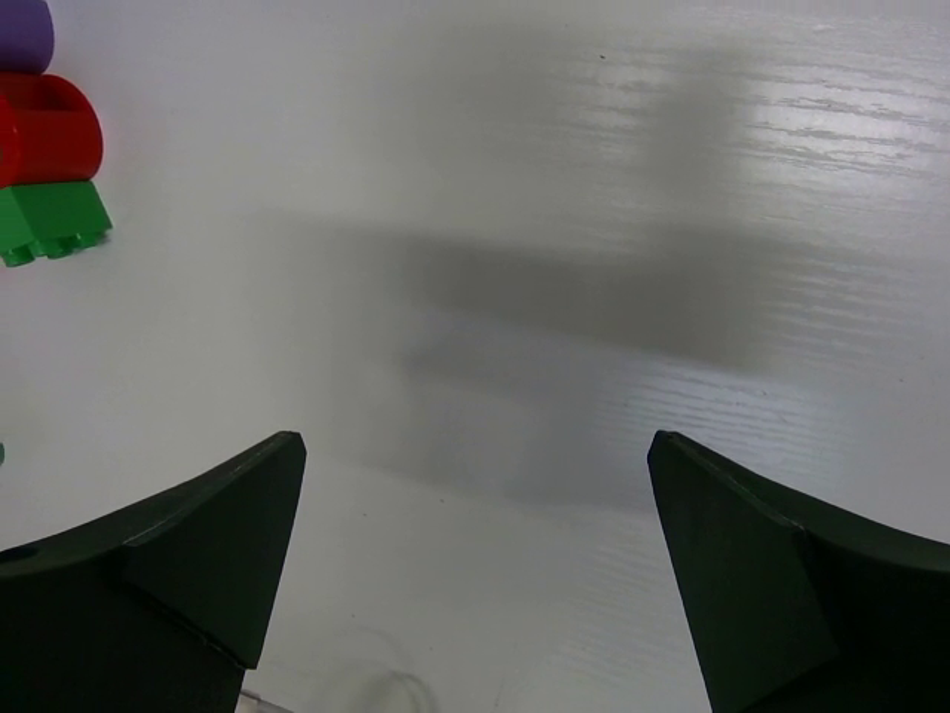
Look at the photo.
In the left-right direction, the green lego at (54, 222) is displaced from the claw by 15.1 cm to the left.
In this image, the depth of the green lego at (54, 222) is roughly 20.7 cm.
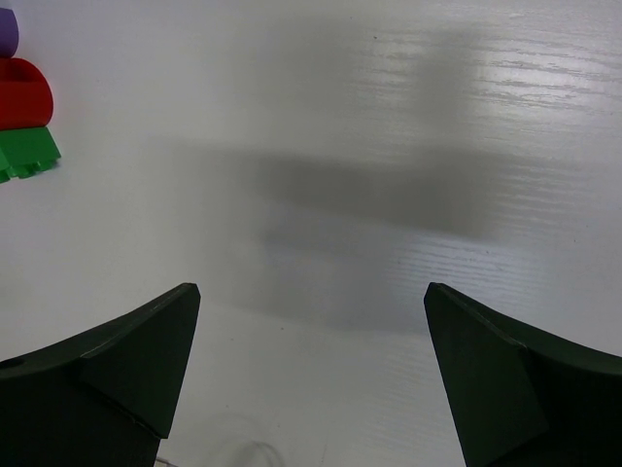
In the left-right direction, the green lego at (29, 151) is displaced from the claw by 15.7 cm to the left.
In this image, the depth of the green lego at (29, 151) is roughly 21.1 cm.
